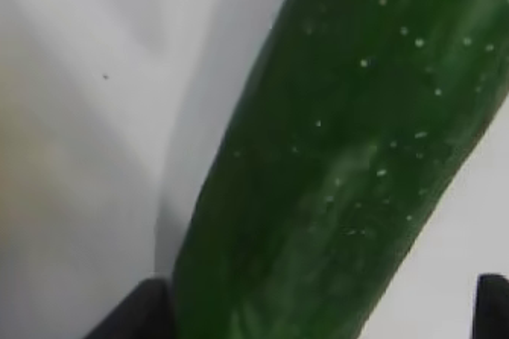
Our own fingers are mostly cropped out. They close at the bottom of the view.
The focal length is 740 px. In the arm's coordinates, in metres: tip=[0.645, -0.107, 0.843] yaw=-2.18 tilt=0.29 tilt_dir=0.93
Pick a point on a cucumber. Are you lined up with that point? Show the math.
Cucumber: at (382, 123)
Where the gripper would land: (344, 266)
Offset right in the image ≈ 0.005 m
Offset up in the image ≈ 0.028 m
Image right, in the arm's axes = (cos(yaw), sin(yaw)) = (cos(-2.18), sin(-2.18)) = (-0.572, -0.820)
Image up, in the arm's axes = (-sin(yaw), cos(yaw)) = (0.820, -0.572)
Move = offset right · image right + offset up · image up = 0.005 · (-0.572, -0.820) + 0.028 · (0.820, -0.572) = (0.020, -0.020) m
Target = tip + move = (0.645, -0.107) + (0.020, -0.020) = (0.665, -0.127) m
Length of the move = √(0.020² + (-0.020)²) = 0.028 m
Lined up (within 0.02 m)? 0.028 ≥ 0.02, so no
